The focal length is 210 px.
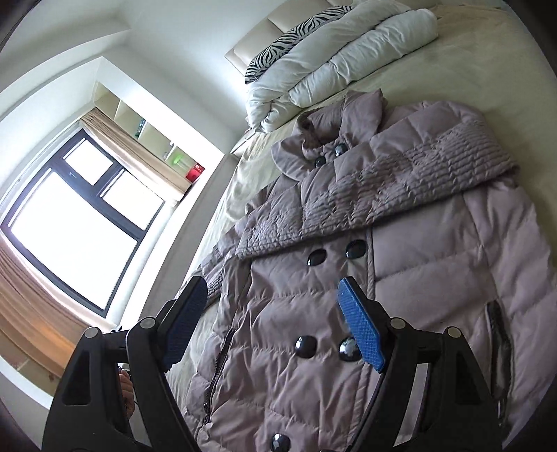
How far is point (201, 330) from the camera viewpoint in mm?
376

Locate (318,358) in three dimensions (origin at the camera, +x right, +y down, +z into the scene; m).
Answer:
(0.044, 0.132, 0.175)

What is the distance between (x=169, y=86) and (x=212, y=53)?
560mm

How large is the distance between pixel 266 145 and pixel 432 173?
0.774 m

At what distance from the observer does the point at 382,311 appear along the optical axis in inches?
3.03

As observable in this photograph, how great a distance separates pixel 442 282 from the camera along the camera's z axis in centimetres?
13.5

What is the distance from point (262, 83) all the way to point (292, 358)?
95.1 centimetres

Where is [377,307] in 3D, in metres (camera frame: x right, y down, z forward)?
(0.045, 0.036, 0.080)

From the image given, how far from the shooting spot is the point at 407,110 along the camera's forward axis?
0.870ft

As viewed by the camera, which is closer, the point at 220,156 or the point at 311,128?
the point at 311,128

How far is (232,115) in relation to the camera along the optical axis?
1.983 meters

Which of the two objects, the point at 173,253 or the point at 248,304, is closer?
the point at 248,304

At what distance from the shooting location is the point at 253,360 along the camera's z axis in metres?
0.223

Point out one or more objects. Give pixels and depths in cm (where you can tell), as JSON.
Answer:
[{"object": "cream bed", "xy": [487, 63]}, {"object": "zebra-print pillow", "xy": [279, 45], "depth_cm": 65.9}, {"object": "rolled white duvet", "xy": [341, 52], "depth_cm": 57.5}, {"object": "bright window", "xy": [70, 226]}]

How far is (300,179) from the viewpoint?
0.391m

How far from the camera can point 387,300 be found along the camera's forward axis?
16.6 centimetres

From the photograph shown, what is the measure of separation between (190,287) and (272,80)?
91.0 cm
